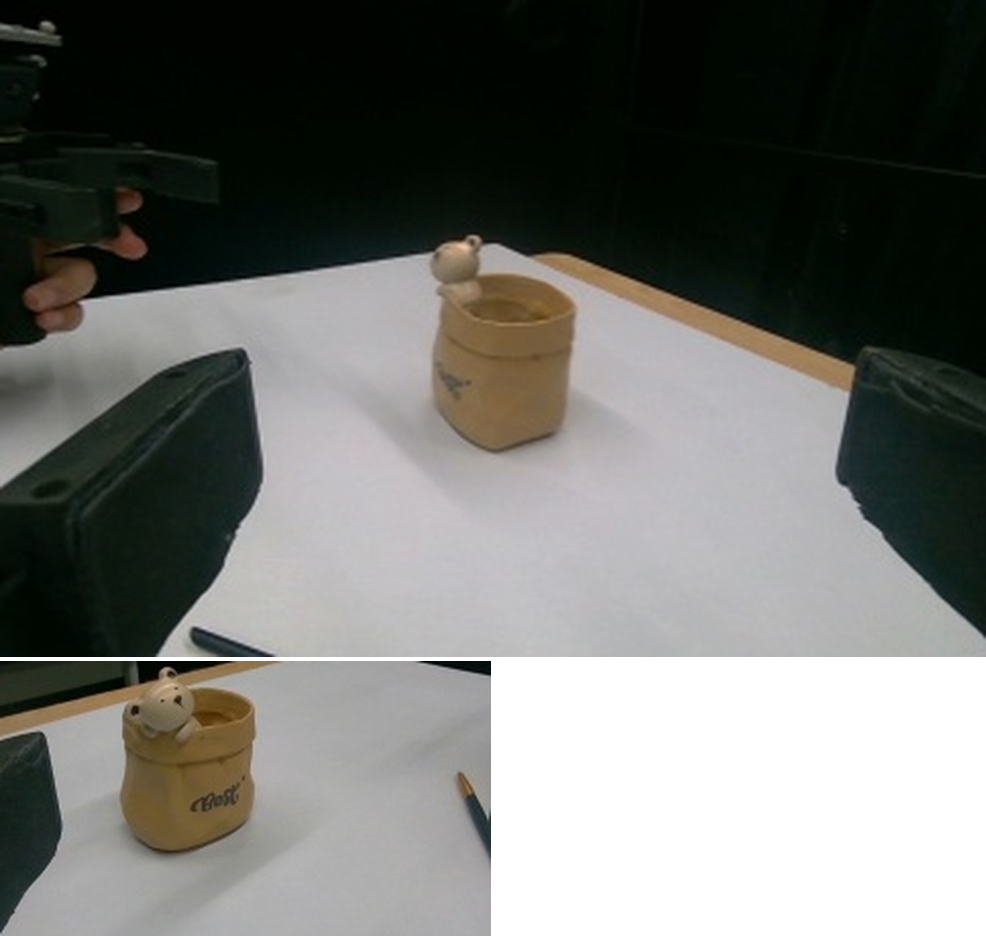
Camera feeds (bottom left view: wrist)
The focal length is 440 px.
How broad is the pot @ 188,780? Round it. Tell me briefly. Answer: To fit around the pot @ 188,780, the fingers should spread 7 cm.
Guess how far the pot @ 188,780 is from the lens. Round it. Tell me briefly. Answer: Looking through the camera, the pot @ 188,780 is about 24 cm away.
